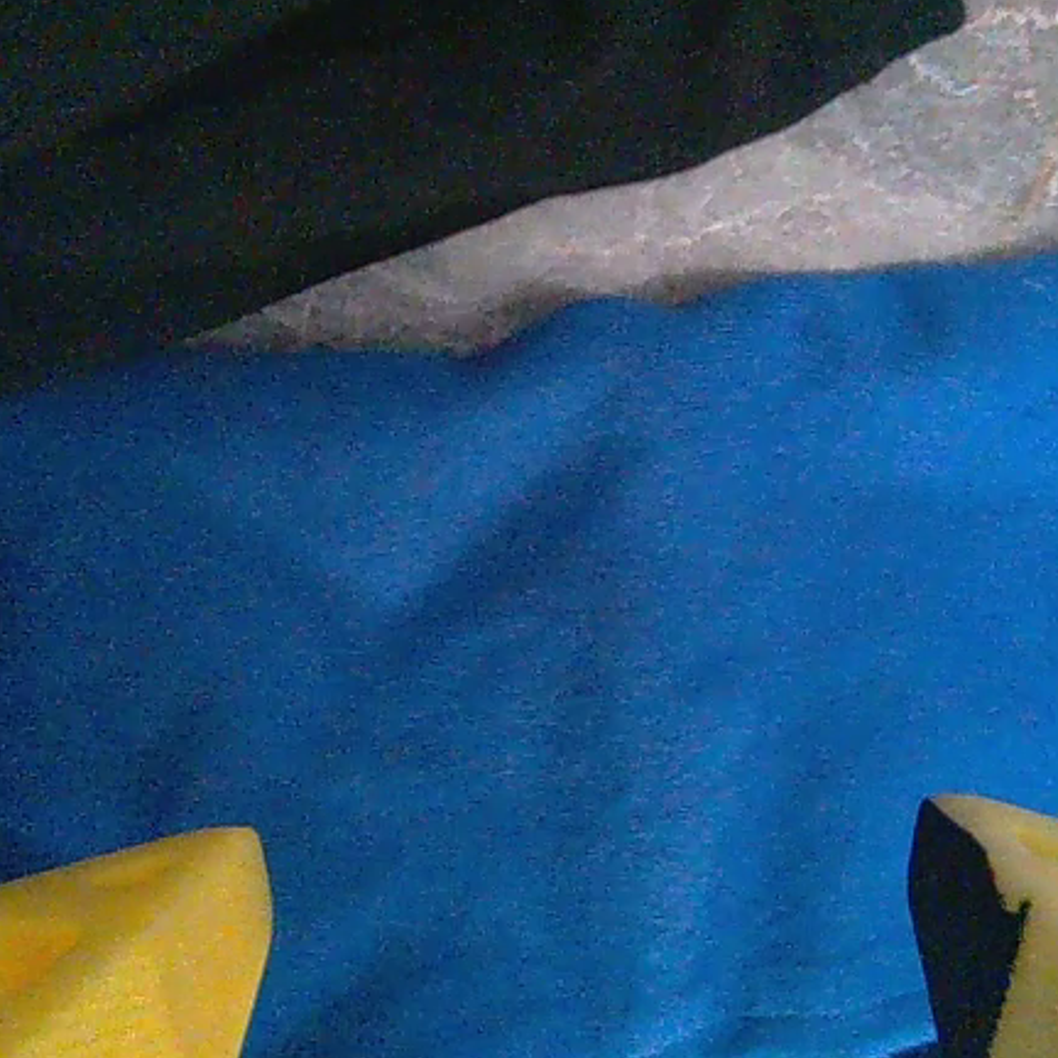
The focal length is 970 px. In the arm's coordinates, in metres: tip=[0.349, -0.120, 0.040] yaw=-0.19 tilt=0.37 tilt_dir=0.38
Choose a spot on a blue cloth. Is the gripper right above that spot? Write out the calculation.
Blue cloth: pixel (581, 647)
Where the gripper would land: (524, 732)
Offset right in the image ≈ 0.007 m
Offset up in the image ≈ 0.010 m
Image right, in the arm's axes = (cos(yaw), sin(yaw)) = (cos(-0.19), sin(-0.19)) = (0.982, -0.189)
Image up, in the arm's axes = (-sin(yaw), cos(yaw)) = (0.189, 0.982)
Move = offset right * image right + offset up * image up = 0.007 * (0.982, -0.189) + 0.010 * (0.189, 0.982) = (0.009, 0.008) m
Goal = tip + move = (0.349, -0.120) + (0.009, 0.008) = (0.358, -0.112) m
Distance to move = sqrt(0.009^2 + 0.008^2) = 0.012 m
Lined up (within 0.02 m)? 0.012 < 0.02, so yes
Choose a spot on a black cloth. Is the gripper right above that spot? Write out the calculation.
Black cloth: pixel (86, 111)
Where the gripper would land: (524, 732)
Offset right in the image ≈ -0.035 m
Offset up in the image ≈ 0.067 m
Image right, in the arm's axes = (cos(yaw), sin(yaw)) = (cos(-0.19), sin(-0.19)) = (0.982, -0.189)
Image up, in the arm's axes = (-sin(yaw), cos(yaw)) = (0.189, 0.982)
Move = offset right * image right + offset up * image up = -0.035 * (0.982, -0.189) + 0.067 * (0.189, 0.982) = (-0.022, 0.072) m
Goal = tip + move = (0.349, -0.120) + (-0.022, 0.072) = (0.327, -0.048) m
Distance to move = sqrt((-0.022)^2 + 0.072^2) = 0.075 m
Lined up (within 0.02 m)? 0.075 >= 0.02, so no
